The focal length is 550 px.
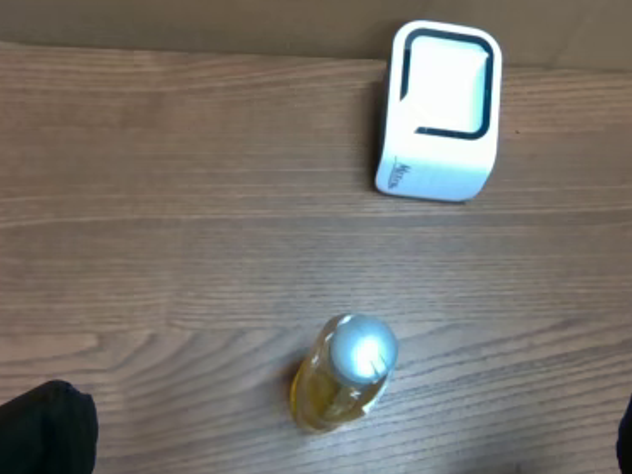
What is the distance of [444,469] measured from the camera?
388mm

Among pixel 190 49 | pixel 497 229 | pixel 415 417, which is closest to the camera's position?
pixel 415 417

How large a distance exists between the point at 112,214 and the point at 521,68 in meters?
0.404

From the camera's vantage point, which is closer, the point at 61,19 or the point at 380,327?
the point at 380,327

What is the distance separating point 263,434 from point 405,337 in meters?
0.125

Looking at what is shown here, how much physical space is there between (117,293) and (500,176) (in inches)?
13.08

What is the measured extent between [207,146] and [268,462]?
253mm

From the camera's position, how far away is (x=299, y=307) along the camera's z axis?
0.423 meters

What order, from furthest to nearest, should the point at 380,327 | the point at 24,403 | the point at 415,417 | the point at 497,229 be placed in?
the point at 497,229
the point at 415,417
the point at 380,327
the point at 24,403

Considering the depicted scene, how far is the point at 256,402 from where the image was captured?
395mm

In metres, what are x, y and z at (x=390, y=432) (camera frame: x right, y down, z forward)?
(0.054, 0.140, 0.395)

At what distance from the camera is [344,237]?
17.63 inches

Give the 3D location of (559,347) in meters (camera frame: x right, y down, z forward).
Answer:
(0.195, 0.089, 0.429)

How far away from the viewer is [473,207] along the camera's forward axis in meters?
0.470

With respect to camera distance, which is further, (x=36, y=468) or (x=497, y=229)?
(x=497, y=229)

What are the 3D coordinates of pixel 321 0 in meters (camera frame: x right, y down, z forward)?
(0.005, -0.201, 0.462)

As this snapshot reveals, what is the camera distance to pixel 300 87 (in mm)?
500

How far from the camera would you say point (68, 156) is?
0.453 m

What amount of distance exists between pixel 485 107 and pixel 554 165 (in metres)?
0.120

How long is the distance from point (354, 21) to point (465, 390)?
32.5cm

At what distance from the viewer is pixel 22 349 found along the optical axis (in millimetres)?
395

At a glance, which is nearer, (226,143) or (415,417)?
(415,417)

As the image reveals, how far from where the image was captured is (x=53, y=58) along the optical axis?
48.6cm
